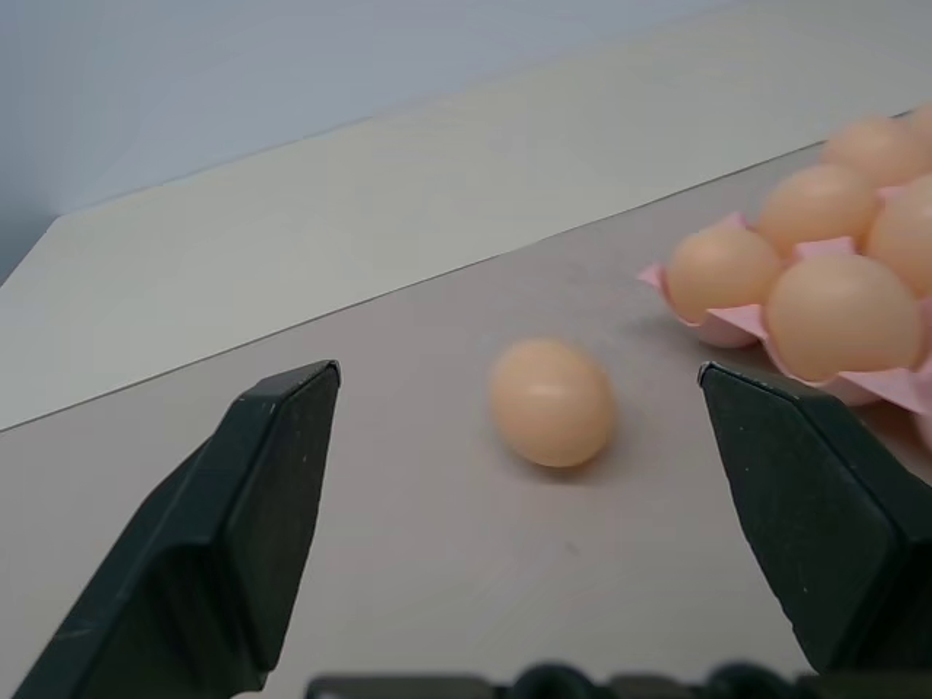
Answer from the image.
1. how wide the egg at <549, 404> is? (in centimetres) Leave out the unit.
4
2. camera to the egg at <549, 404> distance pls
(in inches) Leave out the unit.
7
